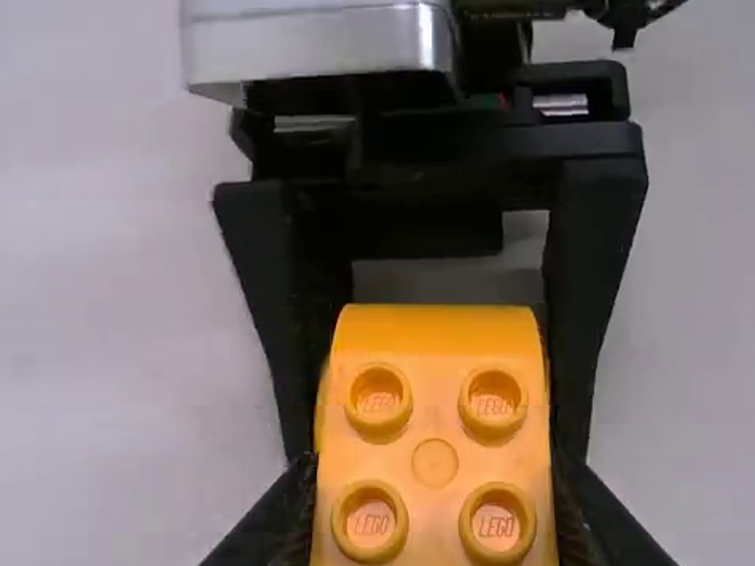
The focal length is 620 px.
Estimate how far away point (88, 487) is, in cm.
17.2
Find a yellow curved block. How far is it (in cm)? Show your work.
Position in the image: (435, 459)
Endpoints: (319, 470), (550, 470)
Apparent size = 550 - 319 = 231 px
Actual size ≈ 3.1 cm
Distance = focal length * actual size / apparent size = 620 * 3.1 / 231 = 8.3 cm
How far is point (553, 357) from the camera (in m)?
0.144
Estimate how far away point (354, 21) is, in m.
0.085
